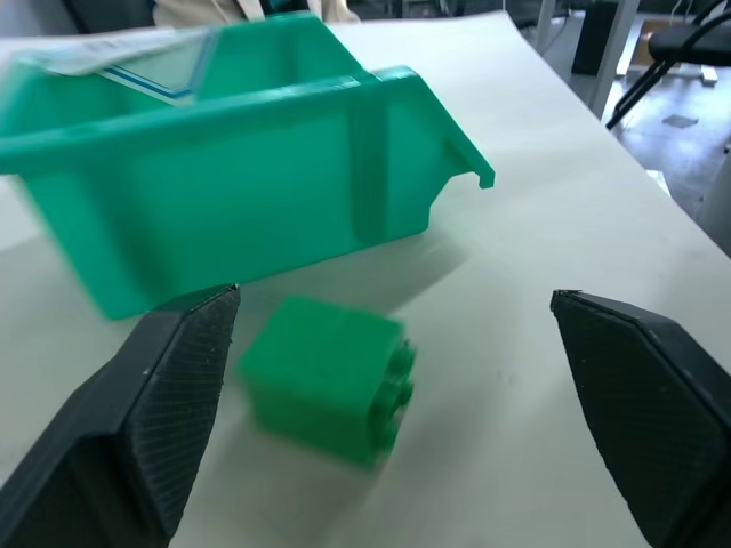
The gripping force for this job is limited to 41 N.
Q: Which one's further back, the block at column 326, row 378 or the spot at column 98, row 160? Format: JSON
A: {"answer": "spot at column 98, row 160"}
Q: Length of the straight line joining the spot at column 360, row 190 and the spot at column 327, row 103 (metres)? Format: JSON
A: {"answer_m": 0.044}
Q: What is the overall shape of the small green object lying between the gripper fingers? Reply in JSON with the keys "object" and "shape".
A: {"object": "small green object", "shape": "boxy, with round studs on one side"}
Q: How much distance lies between the block at column 326, row 378 and the spot at column 584, row 395, point to point (metres)? Format: JSON
A: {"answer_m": 0.068}
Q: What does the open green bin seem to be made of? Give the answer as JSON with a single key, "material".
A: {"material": "plastic"}
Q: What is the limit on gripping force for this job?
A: 41 N
Q: distance between the spot at column 416, row 208 and the spot at column 141, row 414 (metres)? Format: JSON
A: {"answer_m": 0.179}
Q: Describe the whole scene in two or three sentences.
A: A green toy brick with studs lies on a white table, with a larger open green bin behind it. Two dark, ridged gripper fingers reach in from the left and right edges of the photo. Part of a chair and the floor can be seen in the background at the upper right.
